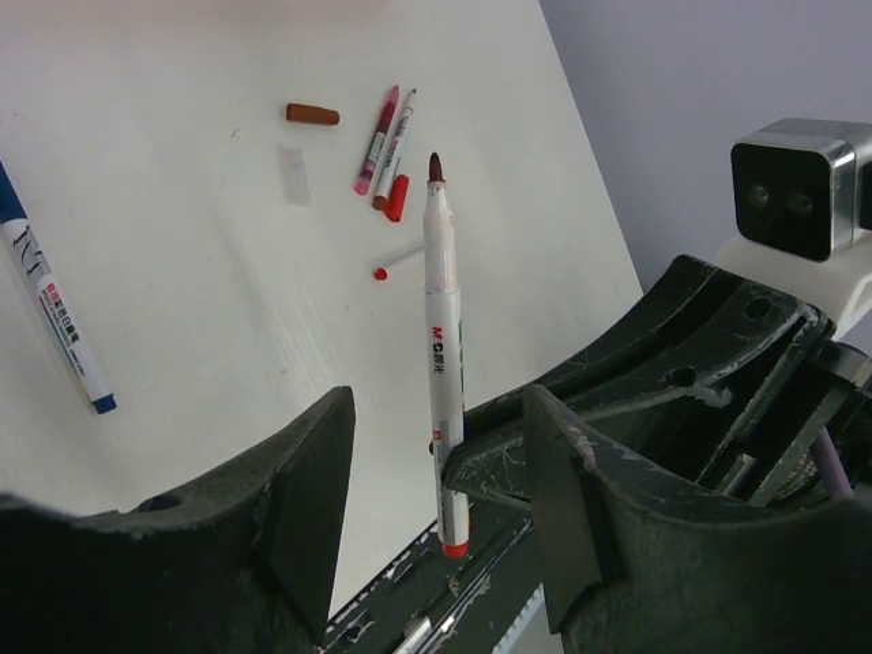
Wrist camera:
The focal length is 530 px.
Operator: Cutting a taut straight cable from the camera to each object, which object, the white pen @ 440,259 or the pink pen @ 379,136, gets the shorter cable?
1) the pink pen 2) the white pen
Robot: 2) the white pen
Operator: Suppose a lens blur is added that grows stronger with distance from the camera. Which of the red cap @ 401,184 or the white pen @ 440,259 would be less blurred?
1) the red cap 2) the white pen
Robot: 2) the white pen
